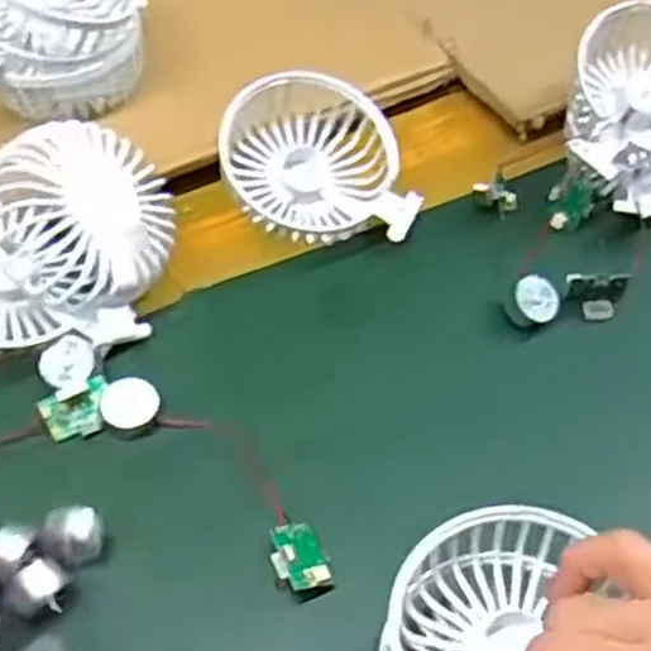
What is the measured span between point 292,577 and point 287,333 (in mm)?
152

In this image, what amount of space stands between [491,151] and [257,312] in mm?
170

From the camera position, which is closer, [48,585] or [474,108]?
[48,585]

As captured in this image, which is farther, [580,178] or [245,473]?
[580,178]

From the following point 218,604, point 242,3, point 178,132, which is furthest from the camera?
point 242,3

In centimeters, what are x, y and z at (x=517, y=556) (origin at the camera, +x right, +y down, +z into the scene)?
(7.3, 8.7, 32.4)

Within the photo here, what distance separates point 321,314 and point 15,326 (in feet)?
0.487

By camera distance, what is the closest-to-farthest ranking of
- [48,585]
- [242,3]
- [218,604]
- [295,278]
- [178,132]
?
[48,585] < [218,604] < [295,278] < [178,132] < [242,3]

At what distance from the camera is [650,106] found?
0.484 m

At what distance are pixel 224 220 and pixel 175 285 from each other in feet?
0.160

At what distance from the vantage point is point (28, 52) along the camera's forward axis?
465mm

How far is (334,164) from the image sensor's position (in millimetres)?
488

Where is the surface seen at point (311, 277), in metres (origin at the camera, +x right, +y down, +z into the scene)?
(-0.007, -0.024, 0.466)

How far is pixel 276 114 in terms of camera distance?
491 mm

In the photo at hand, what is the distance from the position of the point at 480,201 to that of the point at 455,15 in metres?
0.140

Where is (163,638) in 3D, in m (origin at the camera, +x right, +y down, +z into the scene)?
(-0.072, 0.140, 0.390)

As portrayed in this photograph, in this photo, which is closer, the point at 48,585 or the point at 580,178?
the point at 48,585

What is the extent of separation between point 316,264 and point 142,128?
14.5 centimetres

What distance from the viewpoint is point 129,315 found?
0.430 m

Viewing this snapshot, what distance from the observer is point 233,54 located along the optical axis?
1.863 feet

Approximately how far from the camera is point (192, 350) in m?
0.448

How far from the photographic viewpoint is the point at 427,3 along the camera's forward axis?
1.867ft

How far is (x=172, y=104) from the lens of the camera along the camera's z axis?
1.786 feet
